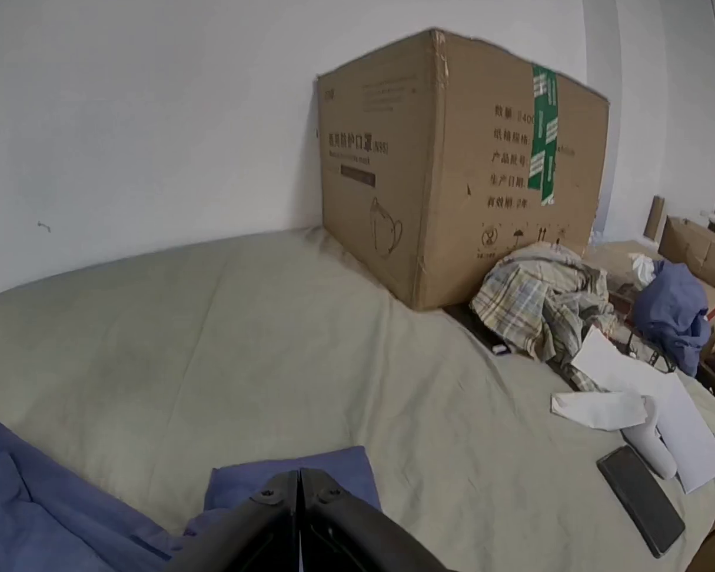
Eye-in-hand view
The estimated depth of the spot at column 175, row 318 from the camera is 54.9 cm.
The spot at column 91, row 226 and the spot at column 530, row 545 differ in depth, and the closer of them is the spot at column 530, row 545.
The spot at column 129, row 195 sits 81.7 cm from the camera.
The spot at column 371, row 60 lies at roughly 59.8 cm from the camera.
In this photo, of the spot at column 513, row 208 and the spot at column 559, row 487, the one closer to the camera is the spot at column 559, row 487.
The distance separating the spot at column 175, row 318 and the spot at column 559, row 487 is roughly 64.4 cm.
